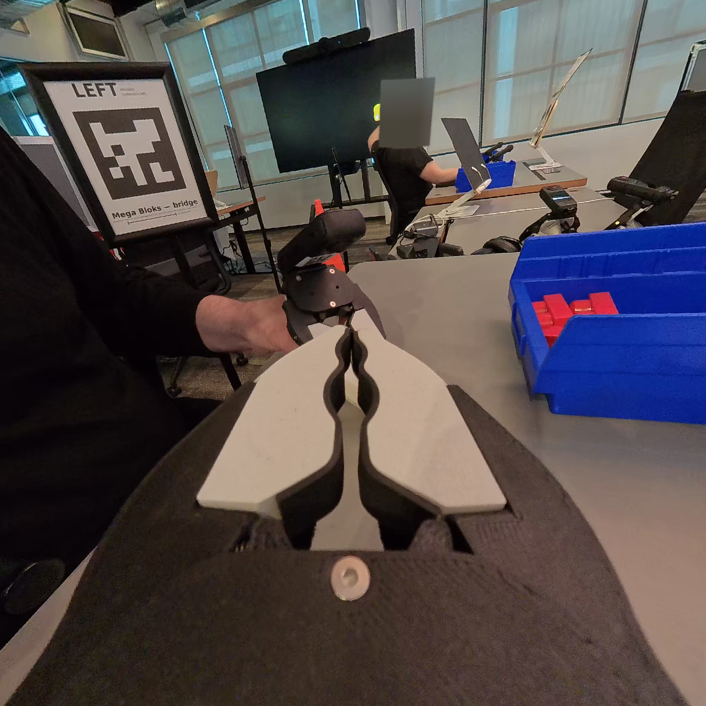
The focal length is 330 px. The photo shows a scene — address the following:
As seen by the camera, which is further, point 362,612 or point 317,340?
point 317,340

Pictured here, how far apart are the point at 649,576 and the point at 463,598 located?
0.697 feet

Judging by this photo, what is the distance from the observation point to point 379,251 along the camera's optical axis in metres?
3.654

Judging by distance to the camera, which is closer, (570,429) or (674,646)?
(674,646)

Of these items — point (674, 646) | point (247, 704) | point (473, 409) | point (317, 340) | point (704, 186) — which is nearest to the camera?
point (247, 704)

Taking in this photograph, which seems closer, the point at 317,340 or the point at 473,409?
the point at 473,409

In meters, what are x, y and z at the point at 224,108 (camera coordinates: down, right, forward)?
(-3.691, -1.944, 4.850)

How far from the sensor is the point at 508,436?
8.0 cm

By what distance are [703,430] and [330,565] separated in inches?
13.23

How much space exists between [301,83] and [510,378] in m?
4.209

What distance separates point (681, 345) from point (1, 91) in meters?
6.281

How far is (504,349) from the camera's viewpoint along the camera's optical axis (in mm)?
381

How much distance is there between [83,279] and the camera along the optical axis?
0.363m

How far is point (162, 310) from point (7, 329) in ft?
0.584

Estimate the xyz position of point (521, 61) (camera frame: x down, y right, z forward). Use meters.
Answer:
(-3.410, 1.969, 3.788)

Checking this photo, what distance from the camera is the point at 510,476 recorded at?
0.233 ft

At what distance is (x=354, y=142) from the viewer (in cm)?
350.7

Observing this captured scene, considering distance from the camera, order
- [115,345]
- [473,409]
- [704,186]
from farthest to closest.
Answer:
[704,186] > [115,345] > [473,409]

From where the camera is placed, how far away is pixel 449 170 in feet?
6.374

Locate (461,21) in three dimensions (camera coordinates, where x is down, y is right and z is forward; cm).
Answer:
(-382.7, 125.3, 372.7)

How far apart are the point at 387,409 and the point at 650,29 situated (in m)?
5.668

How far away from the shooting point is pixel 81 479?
0.245 metres

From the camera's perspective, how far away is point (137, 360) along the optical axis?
16.98 inches
